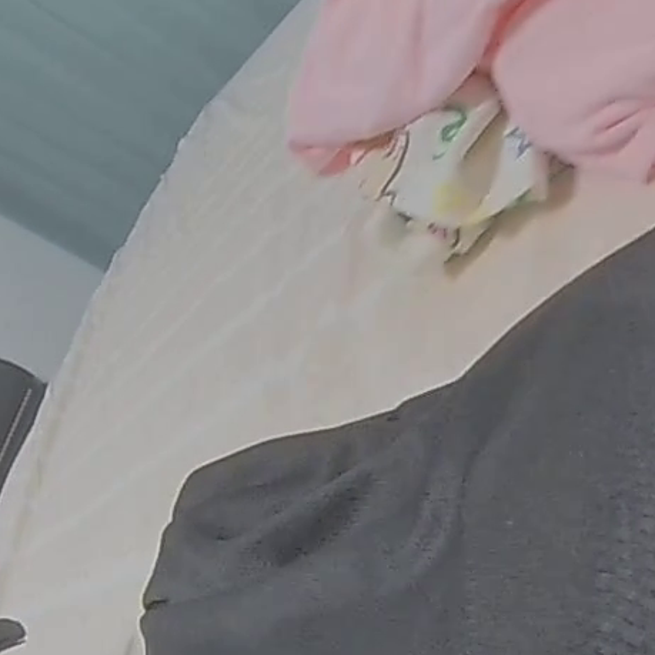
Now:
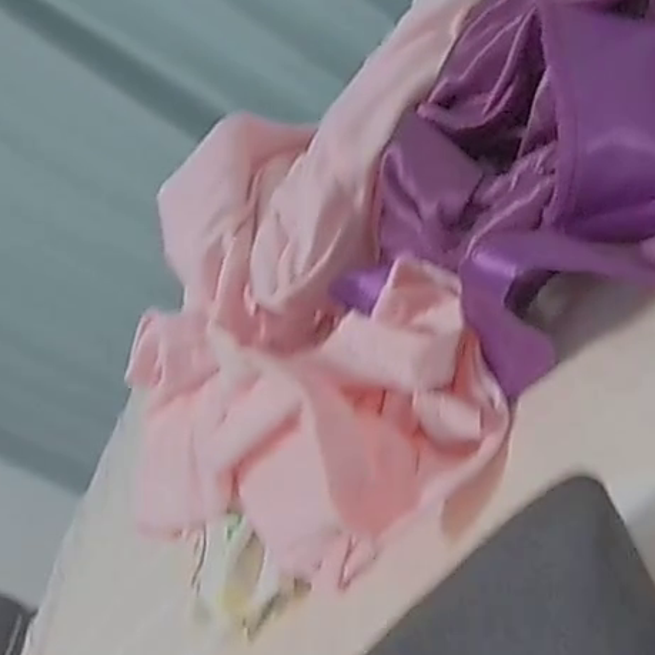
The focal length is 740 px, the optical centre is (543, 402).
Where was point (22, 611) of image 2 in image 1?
[35, 381]
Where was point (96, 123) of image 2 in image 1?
out of view
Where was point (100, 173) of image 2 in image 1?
out of view
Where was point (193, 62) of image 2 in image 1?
out of view
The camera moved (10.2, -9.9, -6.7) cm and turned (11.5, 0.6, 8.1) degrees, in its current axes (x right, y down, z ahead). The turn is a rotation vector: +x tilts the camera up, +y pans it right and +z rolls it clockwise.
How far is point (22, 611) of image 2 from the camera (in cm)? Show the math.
In image 1: (35, 381)
Lens distortion: too large to triangulate
Depth by eye ≈ 220.3 cm
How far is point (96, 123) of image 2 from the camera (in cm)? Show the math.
In image 1: out of view, so can't triangulate
Depth by eye ≈ 151.4 cm
